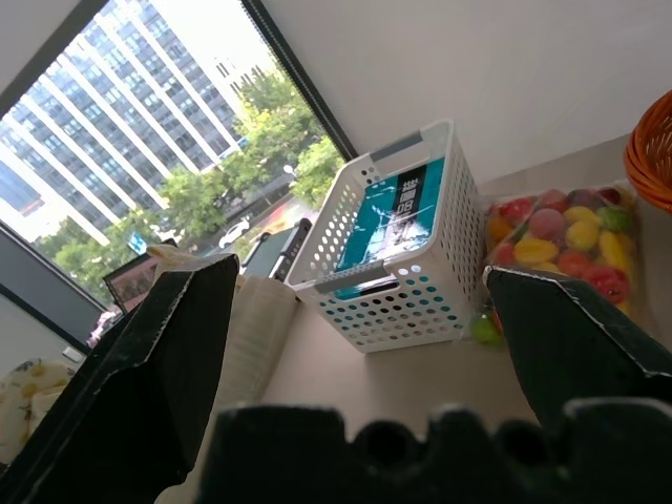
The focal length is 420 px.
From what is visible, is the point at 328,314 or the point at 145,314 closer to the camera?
the point at 145,314

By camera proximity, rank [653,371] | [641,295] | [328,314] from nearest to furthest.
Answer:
1. [653,371]
2. [641,295]
3. [328,314]

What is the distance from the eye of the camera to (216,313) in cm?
8.7

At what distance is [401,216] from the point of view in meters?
0.48

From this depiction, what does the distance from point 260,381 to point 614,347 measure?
555 millimetres

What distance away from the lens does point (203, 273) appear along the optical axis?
80 millimetres

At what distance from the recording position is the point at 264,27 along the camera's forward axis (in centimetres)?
84.2

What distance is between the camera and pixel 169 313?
65mm

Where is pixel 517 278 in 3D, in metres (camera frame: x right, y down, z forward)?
(0.041, 0.006, 0.090)

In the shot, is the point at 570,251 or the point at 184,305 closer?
the point at 184,305

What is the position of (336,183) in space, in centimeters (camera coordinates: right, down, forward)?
(0.9, -9.2, 55.2)

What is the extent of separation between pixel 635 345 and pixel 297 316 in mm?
601

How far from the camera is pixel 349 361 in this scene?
49.8 cm

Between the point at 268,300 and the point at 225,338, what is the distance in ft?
1.76

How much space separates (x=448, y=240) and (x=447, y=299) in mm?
53

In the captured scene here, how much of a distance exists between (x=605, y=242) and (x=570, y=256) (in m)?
0.03

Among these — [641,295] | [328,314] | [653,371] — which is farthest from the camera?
[328,314]

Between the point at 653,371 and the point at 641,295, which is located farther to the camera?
the point at 641,295

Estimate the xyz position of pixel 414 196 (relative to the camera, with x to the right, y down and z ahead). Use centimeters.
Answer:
(10.1, -6.6, 49.5)

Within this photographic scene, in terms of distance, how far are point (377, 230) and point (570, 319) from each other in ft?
1.42

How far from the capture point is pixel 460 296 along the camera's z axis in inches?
14.62

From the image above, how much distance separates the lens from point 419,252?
33.7cm

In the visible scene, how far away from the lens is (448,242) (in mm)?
364
